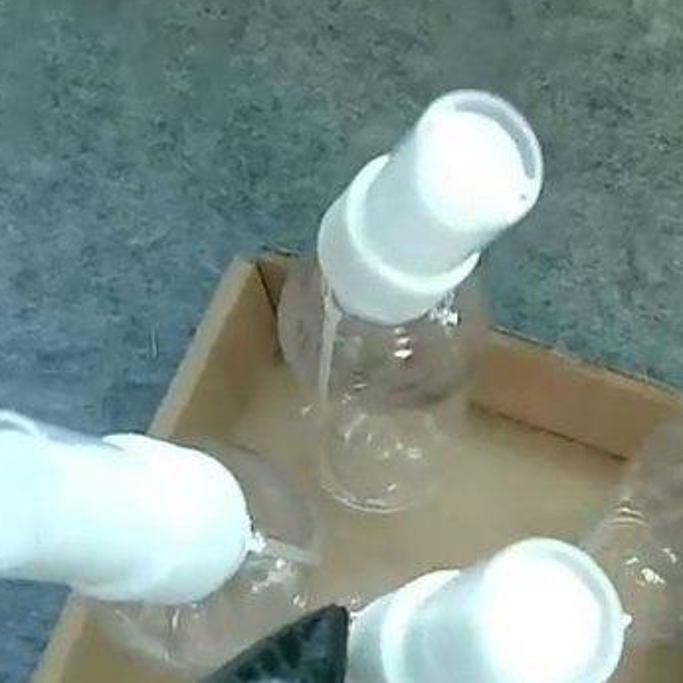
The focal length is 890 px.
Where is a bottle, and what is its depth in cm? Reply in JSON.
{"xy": [381, 341], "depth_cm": 15.8}
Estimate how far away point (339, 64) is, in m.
0.283
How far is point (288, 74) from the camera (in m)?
0.281
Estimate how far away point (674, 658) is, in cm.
23.6
